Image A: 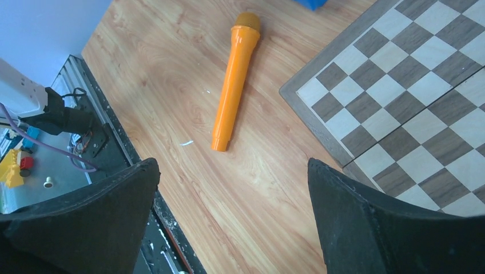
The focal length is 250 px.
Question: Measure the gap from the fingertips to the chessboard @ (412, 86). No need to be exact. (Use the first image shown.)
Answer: 252 millimetres

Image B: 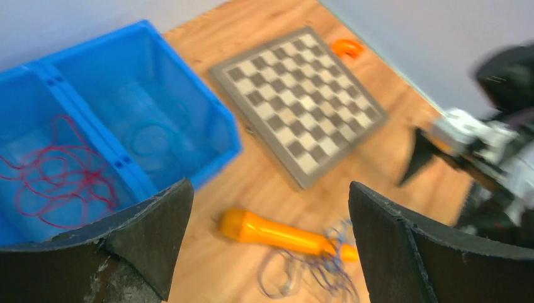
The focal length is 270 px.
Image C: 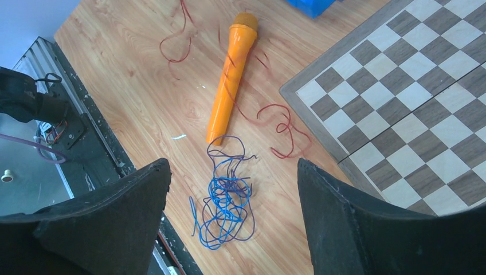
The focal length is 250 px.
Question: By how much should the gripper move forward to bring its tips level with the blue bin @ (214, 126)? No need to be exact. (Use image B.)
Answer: 222 millimetres

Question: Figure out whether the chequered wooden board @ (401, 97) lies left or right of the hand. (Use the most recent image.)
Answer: Right

